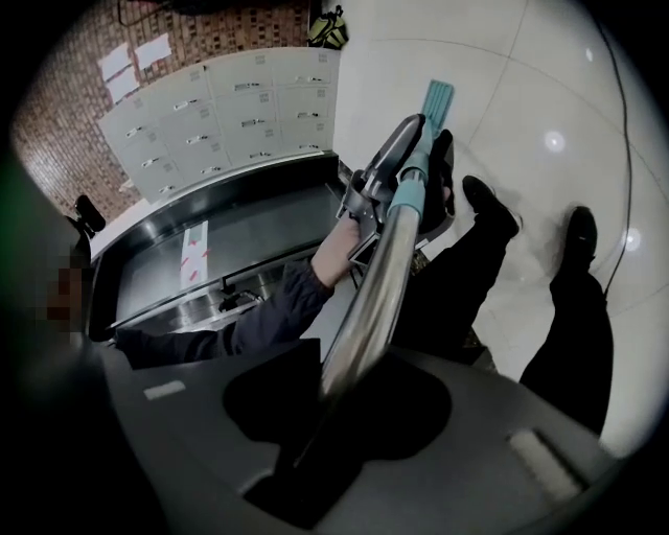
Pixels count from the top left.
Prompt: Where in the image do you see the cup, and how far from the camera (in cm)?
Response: I can't spot any cup.

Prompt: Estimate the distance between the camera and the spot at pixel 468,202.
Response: 47.5 cm

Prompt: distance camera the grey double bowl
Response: No grey double bowl in view, so I can't say.

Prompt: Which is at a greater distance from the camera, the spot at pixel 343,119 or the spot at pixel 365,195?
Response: the spot at pixel 343,119

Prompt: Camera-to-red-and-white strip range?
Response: 89.9 cm

